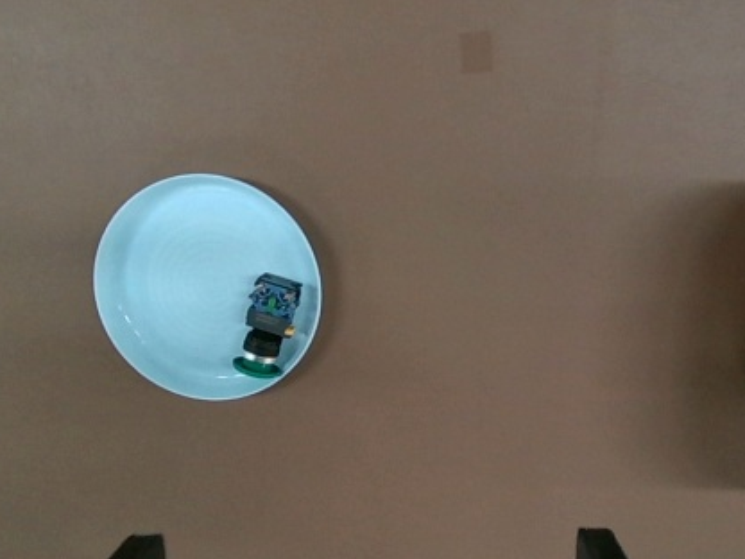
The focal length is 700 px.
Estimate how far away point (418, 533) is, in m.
0.608
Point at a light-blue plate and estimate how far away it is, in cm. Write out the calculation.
Location: (185, 249)
Edges: (125, 204), (291, 370)
Size in pixels = √((291 − 125)² + (370 − 204)²) = 235 px
Real size ≈ 18.5 cm
Depth = focal length × real size / size in pixels = 700 × 18.5 / 235 = 55.1 cm
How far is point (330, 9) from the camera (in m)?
0.522
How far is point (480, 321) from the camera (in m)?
0.566
